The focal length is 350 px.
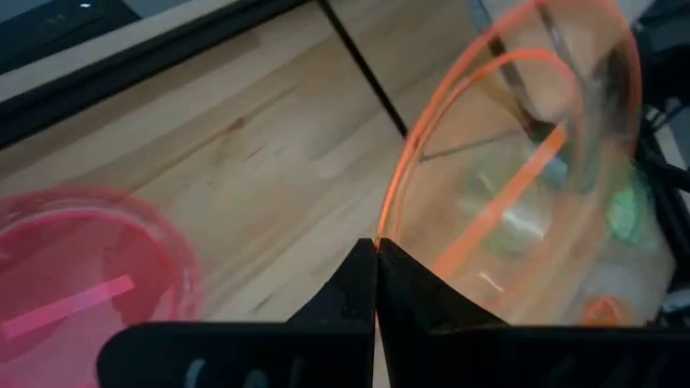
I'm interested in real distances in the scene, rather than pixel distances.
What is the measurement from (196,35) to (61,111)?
0.367ft

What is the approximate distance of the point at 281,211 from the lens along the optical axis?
315 mm

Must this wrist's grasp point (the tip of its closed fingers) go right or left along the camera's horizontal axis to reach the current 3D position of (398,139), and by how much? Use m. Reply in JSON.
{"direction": "right", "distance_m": 0.046}

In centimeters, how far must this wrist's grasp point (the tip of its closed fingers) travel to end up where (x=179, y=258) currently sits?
21.8

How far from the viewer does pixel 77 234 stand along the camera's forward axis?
0.796 feet

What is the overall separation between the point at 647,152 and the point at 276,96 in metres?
0.653

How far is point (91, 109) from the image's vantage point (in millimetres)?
252

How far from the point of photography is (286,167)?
320mm

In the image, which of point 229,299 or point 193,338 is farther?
point 229,299

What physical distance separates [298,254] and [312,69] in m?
0.179

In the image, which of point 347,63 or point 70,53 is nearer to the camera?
point 70,53

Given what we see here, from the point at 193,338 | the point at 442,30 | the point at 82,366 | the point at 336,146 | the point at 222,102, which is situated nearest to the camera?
the point at 193,338

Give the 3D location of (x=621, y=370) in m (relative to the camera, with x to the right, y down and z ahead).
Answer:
(0.029, 0.018, 0.036)

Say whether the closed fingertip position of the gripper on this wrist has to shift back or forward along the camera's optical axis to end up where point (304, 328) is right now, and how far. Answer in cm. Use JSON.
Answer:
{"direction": "back", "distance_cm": 7.4}

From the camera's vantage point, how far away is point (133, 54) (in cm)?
25.8

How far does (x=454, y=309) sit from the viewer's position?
64 mm

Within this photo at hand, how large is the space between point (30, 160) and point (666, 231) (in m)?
0.936

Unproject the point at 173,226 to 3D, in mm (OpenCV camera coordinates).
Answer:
(-137, 23, 272)

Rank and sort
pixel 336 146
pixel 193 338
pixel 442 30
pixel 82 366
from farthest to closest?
pixel 442 30 → pixel 336 146 → pixel 82 366 → pixel 193 338

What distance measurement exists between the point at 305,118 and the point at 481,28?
294 millimetres

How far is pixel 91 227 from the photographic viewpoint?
0.247 metres

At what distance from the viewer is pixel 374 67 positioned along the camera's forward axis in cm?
37.5

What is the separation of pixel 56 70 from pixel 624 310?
77.9 centimetres

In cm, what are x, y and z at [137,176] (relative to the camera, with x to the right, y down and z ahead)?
(-15.9, -1.6, 26.3)

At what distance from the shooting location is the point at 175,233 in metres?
0.272

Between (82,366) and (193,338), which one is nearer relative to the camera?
(193,338)

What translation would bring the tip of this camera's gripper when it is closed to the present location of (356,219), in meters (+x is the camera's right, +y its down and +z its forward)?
(-0.001, 0.003, 0.241)
